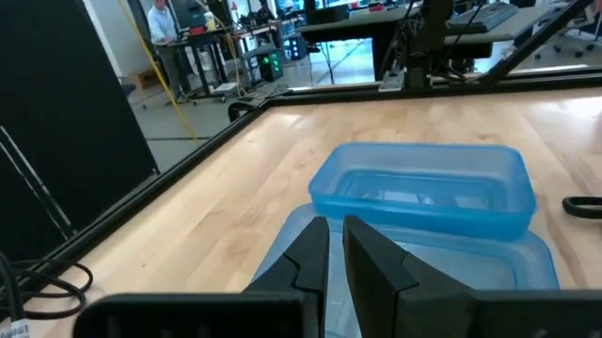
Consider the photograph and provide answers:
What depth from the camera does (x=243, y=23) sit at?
3809 millimetres

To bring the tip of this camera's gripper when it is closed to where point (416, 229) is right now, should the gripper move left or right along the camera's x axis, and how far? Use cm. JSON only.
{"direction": "right", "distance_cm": 10.0}

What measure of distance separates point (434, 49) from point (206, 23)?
3666 mm

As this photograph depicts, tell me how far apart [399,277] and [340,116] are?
607 millimetres

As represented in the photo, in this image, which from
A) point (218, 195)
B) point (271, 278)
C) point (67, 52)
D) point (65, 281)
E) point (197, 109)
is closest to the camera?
point (271, 278)

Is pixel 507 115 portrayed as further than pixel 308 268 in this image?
Yes

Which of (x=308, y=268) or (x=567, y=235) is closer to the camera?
(x=308, y=268)

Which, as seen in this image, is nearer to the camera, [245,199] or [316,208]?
[316,208]

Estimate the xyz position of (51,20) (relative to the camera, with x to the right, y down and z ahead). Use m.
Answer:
(-1.432, -0.866, 1.711)

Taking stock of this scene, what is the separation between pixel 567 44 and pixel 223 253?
3.81m

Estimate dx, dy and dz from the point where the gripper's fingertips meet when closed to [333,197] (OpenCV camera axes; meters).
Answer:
(0.022, 0.008, 0.219)

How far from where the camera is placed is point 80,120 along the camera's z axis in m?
1.86

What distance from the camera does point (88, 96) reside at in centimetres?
192.3

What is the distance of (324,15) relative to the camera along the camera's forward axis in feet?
3.65

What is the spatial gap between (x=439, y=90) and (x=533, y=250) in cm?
48.5

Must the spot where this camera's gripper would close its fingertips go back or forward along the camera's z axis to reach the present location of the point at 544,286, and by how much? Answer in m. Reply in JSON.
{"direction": "forward", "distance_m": 0.121}

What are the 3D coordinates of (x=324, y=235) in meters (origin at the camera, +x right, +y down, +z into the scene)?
(0.006, 0.018, 0.088)

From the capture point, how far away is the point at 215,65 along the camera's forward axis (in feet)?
12.81

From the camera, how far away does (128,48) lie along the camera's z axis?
472.3 cm

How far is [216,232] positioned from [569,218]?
0.37 metres

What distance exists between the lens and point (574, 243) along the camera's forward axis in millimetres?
266

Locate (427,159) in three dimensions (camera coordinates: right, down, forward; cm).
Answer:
(16.0, -1.7, 39.2)

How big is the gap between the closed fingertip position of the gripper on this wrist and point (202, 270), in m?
0.25

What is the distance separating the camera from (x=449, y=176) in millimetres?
381

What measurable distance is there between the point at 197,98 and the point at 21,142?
2.71 m

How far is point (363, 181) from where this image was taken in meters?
0.42

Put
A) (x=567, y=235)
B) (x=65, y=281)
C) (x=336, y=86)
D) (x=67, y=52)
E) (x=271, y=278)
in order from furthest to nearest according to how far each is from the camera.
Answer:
(x=67, y=52) > (x=336, y=86) > (x=65, y=281) > (x=567, y=235) > (x=271, y=278)
